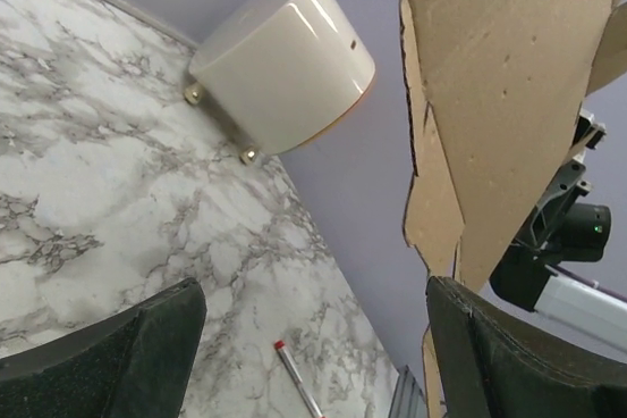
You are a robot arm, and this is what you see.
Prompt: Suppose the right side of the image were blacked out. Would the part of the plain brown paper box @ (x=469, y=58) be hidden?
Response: yes

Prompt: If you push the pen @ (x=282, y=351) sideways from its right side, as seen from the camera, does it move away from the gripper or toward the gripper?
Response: away from the gripper

